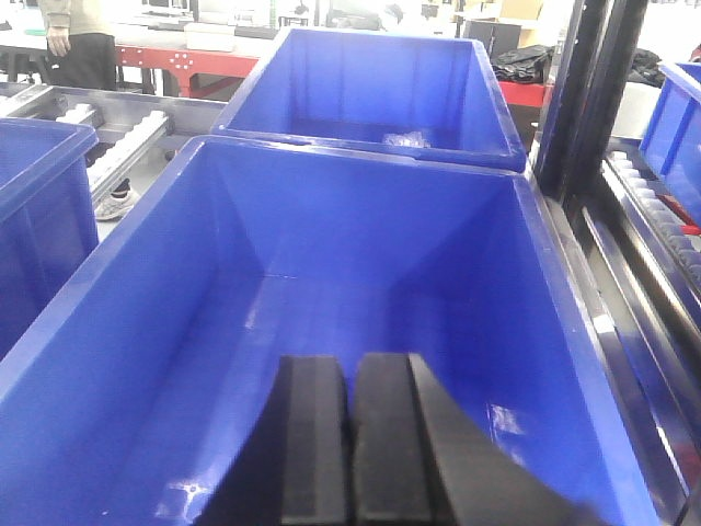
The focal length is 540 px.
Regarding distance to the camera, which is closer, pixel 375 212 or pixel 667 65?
pixel 375 212

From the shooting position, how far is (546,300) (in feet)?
1.306

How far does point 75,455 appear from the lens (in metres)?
0.365

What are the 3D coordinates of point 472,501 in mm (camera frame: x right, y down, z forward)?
(16, 33, 70)

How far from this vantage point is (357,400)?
9.8 cm

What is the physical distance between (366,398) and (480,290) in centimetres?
52.5

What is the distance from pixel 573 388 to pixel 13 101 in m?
1.088

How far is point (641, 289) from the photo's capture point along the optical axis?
696mm

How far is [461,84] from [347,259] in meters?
0.495

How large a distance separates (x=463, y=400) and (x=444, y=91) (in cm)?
63.6

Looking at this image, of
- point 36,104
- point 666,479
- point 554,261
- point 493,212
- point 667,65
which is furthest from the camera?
point 36,104

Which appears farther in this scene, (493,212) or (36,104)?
(36,104)

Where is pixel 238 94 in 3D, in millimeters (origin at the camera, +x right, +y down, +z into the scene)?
(-144, -191, 698)

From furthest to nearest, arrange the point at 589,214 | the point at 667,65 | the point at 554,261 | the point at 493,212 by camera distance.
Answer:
the point at 667,65 > the point at 589,214 > the point at 493,212 > the point at 554,261

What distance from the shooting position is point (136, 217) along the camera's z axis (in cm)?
44.6

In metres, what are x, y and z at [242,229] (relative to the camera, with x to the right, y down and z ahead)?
(-0.124, -0.015, 0.622)

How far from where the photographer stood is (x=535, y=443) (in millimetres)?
394

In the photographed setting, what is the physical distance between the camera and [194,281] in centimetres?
57.0

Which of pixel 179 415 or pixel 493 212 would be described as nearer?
pixel 179 415

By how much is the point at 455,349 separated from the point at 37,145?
1.636 ft

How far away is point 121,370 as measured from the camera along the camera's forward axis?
0.421 metres

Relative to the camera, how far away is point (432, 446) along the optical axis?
0.084 m

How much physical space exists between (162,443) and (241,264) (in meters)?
0.237
